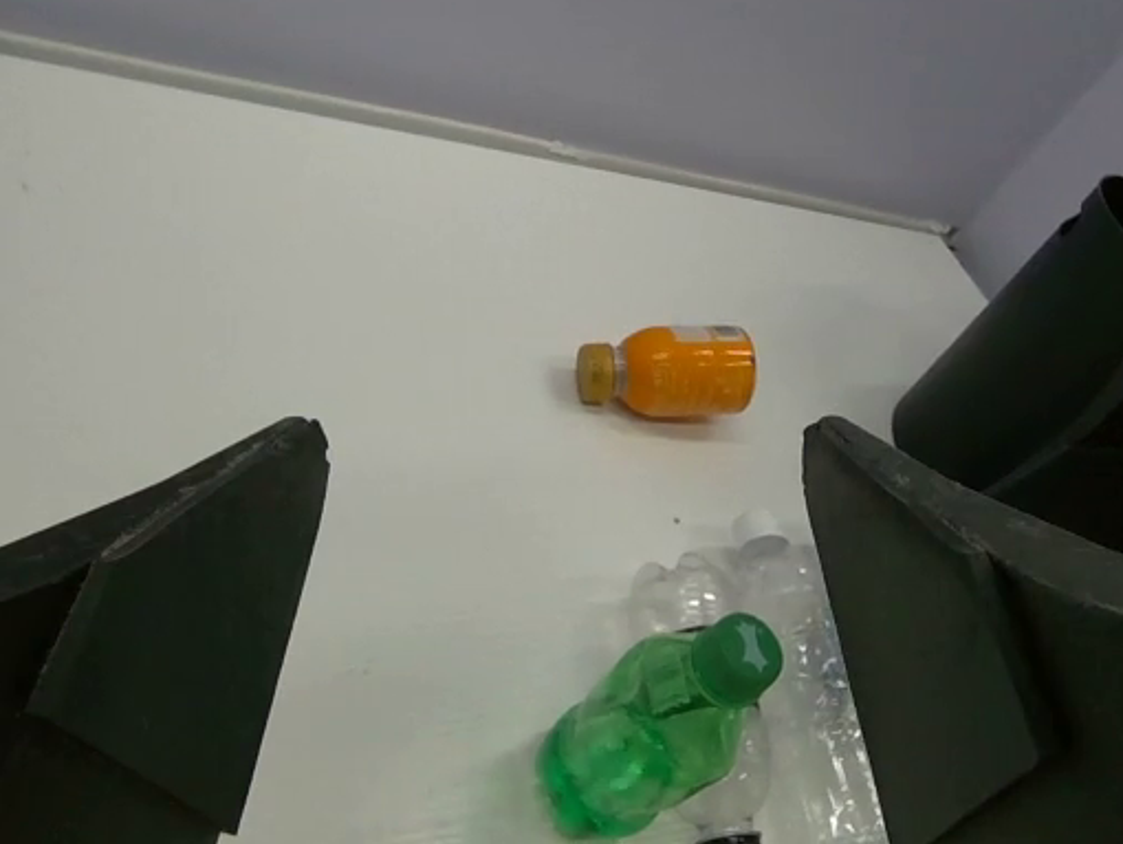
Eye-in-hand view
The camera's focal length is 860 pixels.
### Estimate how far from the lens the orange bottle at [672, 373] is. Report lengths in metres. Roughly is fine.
0.57m.

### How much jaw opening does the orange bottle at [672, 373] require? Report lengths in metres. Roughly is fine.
0.06m.

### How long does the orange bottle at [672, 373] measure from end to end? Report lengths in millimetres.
123mm.

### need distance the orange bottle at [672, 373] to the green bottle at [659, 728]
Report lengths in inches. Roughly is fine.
10in.

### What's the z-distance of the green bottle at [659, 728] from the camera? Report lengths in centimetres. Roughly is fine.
35cm.

